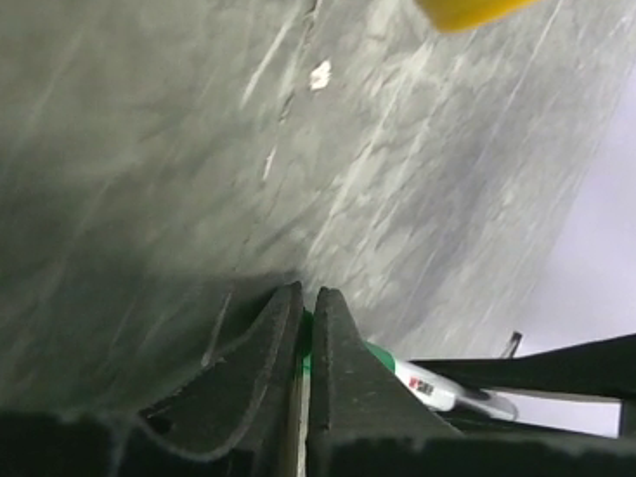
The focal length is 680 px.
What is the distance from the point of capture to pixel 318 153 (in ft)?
0.444

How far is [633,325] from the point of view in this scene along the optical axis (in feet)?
2.284

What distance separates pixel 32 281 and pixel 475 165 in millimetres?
194

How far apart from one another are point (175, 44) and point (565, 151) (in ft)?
1.337

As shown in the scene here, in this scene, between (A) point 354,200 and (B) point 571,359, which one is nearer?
(A) point 354,200

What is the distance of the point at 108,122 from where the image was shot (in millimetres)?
83

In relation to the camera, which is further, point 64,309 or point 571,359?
point 571,359

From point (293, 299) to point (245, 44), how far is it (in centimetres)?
5.2

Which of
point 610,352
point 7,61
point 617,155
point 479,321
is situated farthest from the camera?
point 617,155

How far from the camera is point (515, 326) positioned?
685mm

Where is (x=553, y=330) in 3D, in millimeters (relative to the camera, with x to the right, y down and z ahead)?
(258, 100, 737)

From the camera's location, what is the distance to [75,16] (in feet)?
0.236

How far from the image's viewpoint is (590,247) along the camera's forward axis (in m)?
0.703

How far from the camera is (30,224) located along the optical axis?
0.261ft

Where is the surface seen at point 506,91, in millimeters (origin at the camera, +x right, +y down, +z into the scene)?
(69, -54, 244)

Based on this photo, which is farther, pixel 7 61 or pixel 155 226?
pixel 155 226

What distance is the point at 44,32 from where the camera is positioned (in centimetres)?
7.0

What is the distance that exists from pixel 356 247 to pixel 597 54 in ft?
0.929

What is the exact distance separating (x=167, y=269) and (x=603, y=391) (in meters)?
0.136

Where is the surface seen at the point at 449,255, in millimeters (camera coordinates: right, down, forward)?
(54, 7, 278)

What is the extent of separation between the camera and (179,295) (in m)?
0.114

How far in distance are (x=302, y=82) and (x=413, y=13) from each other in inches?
1.63

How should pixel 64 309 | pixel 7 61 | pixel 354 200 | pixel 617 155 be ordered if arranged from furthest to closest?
pixel 617 155 → pixel 354 200 → pixel 64 309 → pixel 7 61
